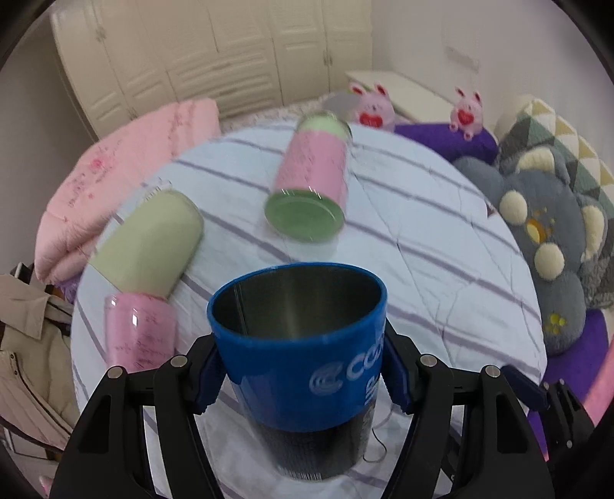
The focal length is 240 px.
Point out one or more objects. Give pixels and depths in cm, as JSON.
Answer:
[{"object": "pale green cup", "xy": [148, 242], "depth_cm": 16.3}, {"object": "small pink cup", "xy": [140, 332], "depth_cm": 12.8}, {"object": "blue cup", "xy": [303, 361], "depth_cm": 6.0}, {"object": "green lid", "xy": [305, 216], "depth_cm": 18.5}]

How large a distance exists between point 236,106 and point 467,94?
160.8 centimetres

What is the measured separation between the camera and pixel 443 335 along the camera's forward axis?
154 mm

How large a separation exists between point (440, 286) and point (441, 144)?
56.2 centimetres

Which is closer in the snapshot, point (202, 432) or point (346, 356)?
point (346, 356)

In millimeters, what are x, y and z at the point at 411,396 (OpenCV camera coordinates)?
(36, 46, 60)

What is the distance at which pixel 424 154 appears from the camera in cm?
27.4

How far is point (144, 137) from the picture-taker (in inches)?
31.97

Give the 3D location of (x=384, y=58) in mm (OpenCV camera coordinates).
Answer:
(623, -1469, 1253)

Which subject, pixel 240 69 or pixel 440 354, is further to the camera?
pixel 240 69

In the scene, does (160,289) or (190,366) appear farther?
(160,289)

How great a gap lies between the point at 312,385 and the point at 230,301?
4.7 centimetres

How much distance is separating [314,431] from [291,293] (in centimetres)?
5.9

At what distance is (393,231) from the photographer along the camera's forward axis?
0.693 ft

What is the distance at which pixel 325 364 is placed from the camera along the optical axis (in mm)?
61

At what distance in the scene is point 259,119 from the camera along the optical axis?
4.085ft

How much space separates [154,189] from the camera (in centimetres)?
28.9

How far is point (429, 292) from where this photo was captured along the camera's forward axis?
0.17 meters
